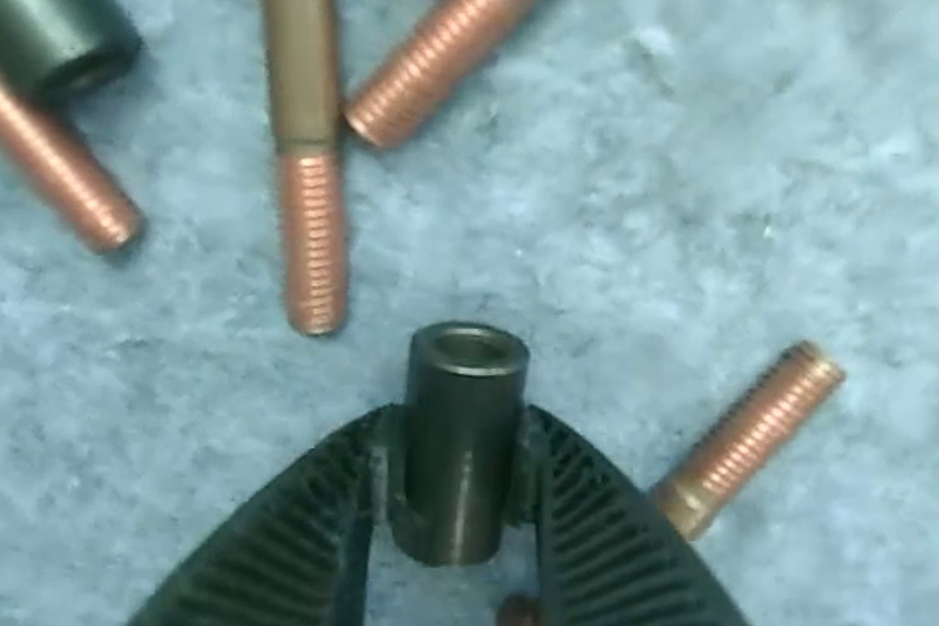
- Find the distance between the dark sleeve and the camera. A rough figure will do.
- about 10 cm
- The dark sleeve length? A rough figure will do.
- about 4 cm
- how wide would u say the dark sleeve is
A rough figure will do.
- about 2 cm
